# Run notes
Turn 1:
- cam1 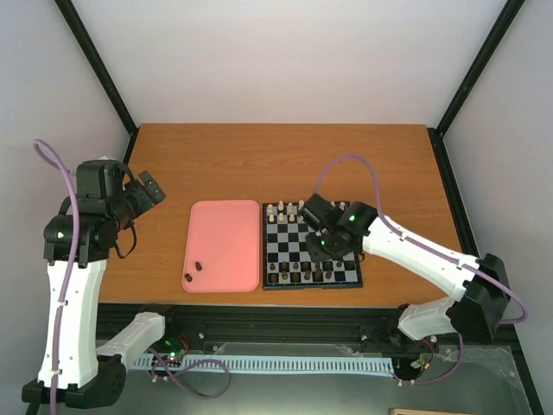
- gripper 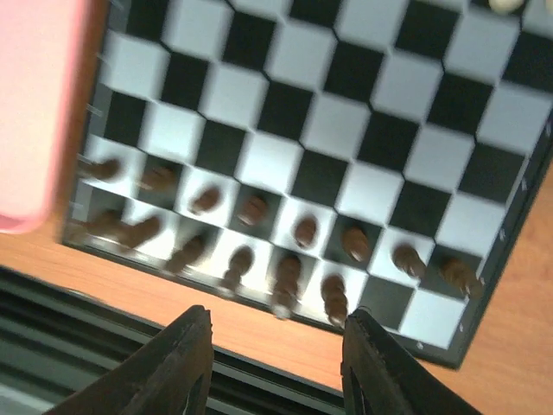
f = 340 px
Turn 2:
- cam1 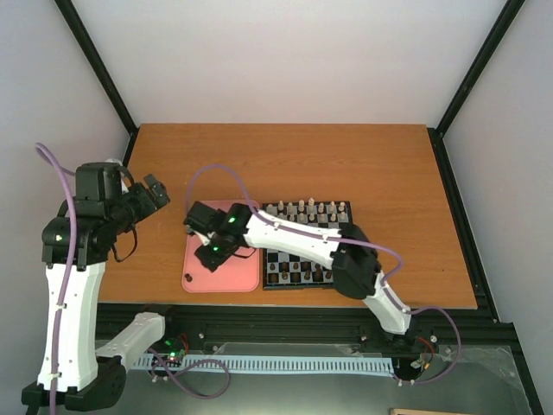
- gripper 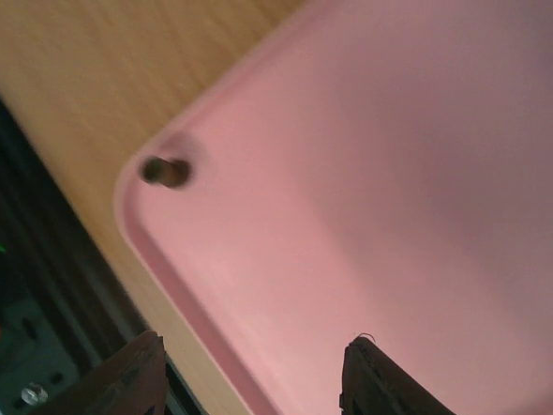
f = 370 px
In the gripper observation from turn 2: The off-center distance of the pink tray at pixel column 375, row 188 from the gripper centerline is 0.058 m right.
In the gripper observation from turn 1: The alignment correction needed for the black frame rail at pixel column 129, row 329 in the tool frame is 0.115 m left and 0.122 m down.
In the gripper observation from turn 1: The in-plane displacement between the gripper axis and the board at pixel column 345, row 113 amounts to 0.037 m right and 0.036 m up.
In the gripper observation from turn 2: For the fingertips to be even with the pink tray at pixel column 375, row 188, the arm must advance 0.102 m.
